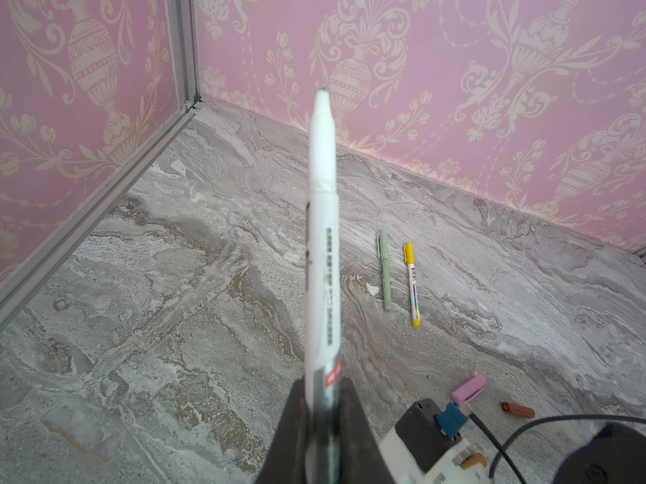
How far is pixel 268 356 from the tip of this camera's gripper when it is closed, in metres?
0.244

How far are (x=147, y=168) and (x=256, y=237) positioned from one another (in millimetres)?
205

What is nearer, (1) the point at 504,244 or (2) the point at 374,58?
(2) the point at 374,58

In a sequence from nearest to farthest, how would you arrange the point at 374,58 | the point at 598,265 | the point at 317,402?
the point at 317,402, the point at 374,58, the point at 598,265

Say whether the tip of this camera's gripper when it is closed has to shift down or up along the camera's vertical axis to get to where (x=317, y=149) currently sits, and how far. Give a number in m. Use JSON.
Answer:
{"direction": "up", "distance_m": 0.075}

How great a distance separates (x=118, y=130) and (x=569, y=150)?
0.854 meters

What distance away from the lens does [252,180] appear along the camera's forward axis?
469 mm

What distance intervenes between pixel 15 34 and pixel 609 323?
37.19 inches

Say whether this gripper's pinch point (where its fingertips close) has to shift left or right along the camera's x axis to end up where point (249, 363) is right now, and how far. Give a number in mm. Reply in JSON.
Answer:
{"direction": "left", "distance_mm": 83}

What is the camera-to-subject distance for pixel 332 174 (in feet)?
0.269

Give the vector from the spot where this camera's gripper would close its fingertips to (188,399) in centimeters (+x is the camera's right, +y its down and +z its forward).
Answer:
(-13.4, 9.7, 18.1)

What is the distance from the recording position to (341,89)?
552mm

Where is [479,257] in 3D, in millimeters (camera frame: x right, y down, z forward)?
(300, 28, 519)

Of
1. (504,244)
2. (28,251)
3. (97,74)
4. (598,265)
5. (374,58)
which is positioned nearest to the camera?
(28,251)

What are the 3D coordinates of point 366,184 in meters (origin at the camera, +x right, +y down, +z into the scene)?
(0.089, -0.109, 0.552)

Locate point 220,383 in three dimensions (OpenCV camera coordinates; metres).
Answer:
(-0.108, 0.139, 0.291)

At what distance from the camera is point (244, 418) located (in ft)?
0.917

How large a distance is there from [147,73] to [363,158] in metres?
0.427

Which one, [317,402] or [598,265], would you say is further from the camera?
[598,265]

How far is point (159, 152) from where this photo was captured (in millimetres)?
460

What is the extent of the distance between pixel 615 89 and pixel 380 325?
577 mm

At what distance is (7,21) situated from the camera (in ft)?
0.848

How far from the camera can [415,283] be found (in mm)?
428

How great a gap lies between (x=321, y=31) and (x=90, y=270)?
49.9 cm

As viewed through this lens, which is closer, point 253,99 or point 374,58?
point 374,58

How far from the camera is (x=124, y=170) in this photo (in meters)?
0.462

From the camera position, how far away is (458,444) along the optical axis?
0.186 meters
